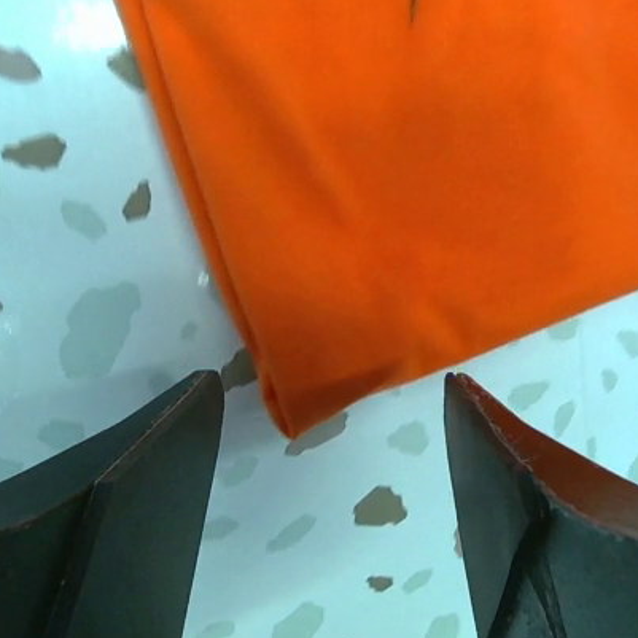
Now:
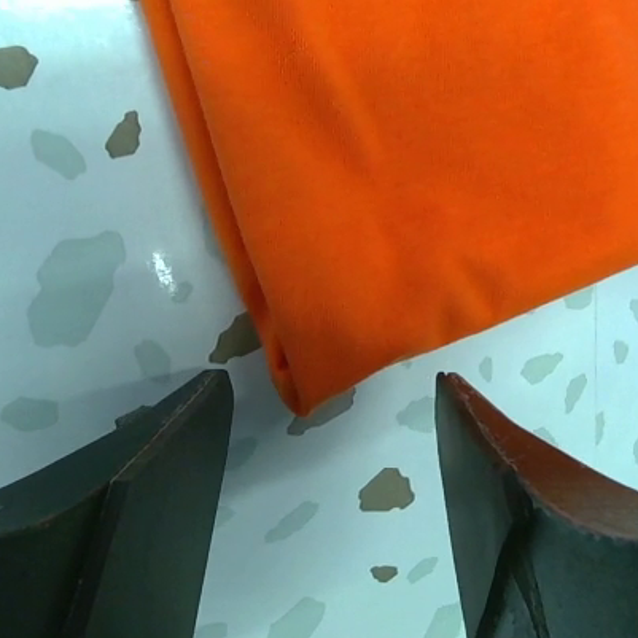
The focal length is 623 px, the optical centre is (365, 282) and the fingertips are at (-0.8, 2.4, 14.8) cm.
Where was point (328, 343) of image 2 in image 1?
[314, 374]
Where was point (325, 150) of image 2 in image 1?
[305, 211]
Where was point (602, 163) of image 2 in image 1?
[565, 212]
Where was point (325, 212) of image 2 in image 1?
[306, 264]
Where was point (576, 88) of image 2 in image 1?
[538, 148]
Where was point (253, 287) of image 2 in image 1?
[246, 326]
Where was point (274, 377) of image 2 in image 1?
[267, 404]
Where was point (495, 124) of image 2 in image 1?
[461, 183]
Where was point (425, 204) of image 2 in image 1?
[399, 252]
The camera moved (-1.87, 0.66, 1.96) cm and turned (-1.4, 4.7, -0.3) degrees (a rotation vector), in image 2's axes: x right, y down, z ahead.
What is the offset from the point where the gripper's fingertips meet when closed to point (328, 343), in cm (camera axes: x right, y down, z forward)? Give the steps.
Match in image 1: (314, 374)
Lens distortion: small
With the camera's turn undone = (314, 374) rotated by (1.4, -4.7, 0.3) degrees = (262, 359)
Shift in x = 262 - 328 = -66 px
Pixels from centre = 262 - 365 = -103 px
Depth = (focal length * move right - pixels from centre * move ahead) / shift = (623 * (-1.87) - (-103) * 1.96) / (-66) = (-1165.01 - (-201.88)) / (-66) = -963.13 / (-66) = 14.6 cm
Right of the camera = (x - centre x) * depth / focal length = (328 - 365) * 14.6 / 623 = -0.9 cm
Down from the camera = (y - centre y) * depth / focal length = (343 - 282) * 14.6 / 623 = 1.4 cm
From the fingertips = (right, down, depth) - fingertips = (-0.9, 1.4, 14.6) - (-0.8, 2.4, 14.8) = (-0.1, -1.0, -0.2) cm
Would the fingertips close on that exact spot? maybe
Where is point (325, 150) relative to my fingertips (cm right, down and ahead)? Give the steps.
Match in image 1: (305, 211)
Lens distortion: small
With the camera's turn undone = (305, 211) rotated by (1.4, -4.7, 0.3) degrees = (253, 194)
Shift in x = 253 - 325 = -72 px
Pixels from centre = 253 - 365 = -112 px
Depth = (focal length * move right - pixels from centre * move ahead) / shift = (623 * (-1.87) - (-112) * 1.96) / (-72) = (-1165.01 - (-219.52)) / (-72) = -945.49 / (-72) = 13.1 cm
Right of the camera = (x - centre x) * depth / focal length = (325 - 365) * 13.1 / 623 = -0.8 cm
Down from the camera = (y - centre y) * depth / focal length = (150 - 282) * 13.1 / 623 = -2.8 cm
From the fingertips = (right, down, depth) - fingertips = (-0.8, -2.8, 13.1) - (-0.8, 2.4, 14.8) = (0.0, -5.2, -1.7) cm
Would the fingertips close on that exact spot? no
